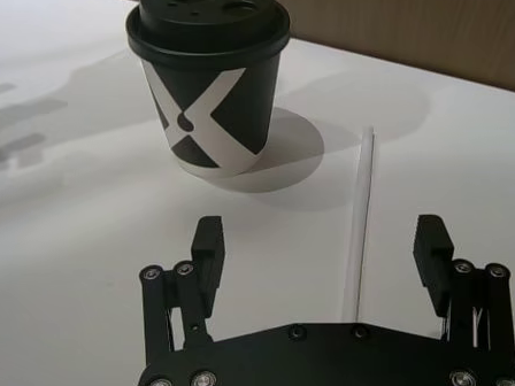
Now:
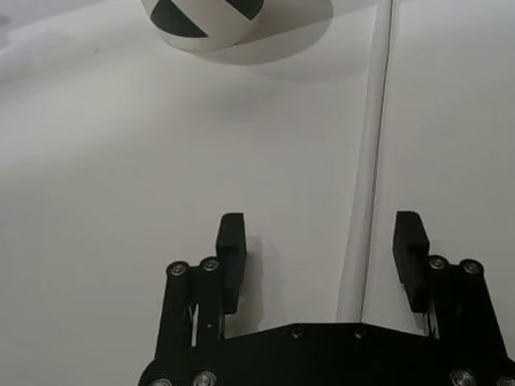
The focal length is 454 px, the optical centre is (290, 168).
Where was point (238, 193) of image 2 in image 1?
[242, 310]
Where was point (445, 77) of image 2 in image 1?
[417, 212]
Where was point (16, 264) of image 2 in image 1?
[42, 370]
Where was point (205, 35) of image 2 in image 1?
[217, 166]
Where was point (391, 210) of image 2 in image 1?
hidden
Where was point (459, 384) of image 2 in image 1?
on the gripper
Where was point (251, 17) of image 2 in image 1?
[256, 153]
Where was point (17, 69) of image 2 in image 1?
[49, 184]
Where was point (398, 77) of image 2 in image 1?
[378, 210]
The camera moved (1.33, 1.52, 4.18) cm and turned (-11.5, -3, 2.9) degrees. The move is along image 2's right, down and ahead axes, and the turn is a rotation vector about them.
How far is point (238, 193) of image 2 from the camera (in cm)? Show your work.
Same point in image 1: (242, 310)
Lens distortion: small
Corrected for the turn = (242, 310) rotated by (11.5, 3, -2.9) degrees = (272, 216)
Shift in x = 272 - 238 = 34 px
Pixels from centre = 272 - 290 = -18 px
Depth = (focal length * move right - pixels from centre * move ahead) / shift = (454 * 1.33 - (-18) * 4.18) / 34 = (603.82 - (-75.24)) / 34 = 679.06 / 34 = 20.0 cm
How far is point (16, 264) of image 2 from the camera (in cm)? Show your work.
Same point in image 1: (42, 370)
Lens distortion: small
Corrected for the turn = (42, 370) rotated by (11.5, 3, -2.9) degrees = (94, 275)
Shift in x = 94 - 16 = 78 px
Pixels from centre = 94 - 290 = -196 px
Depth = (focal length * move right - pixels from centre * move ahead) / shift = (454 * 1.33 - (-196) * 4.18) / 78 = (603.82 - (-819.28)) / 78 = 1423.1 / 78 = 18.2 cm
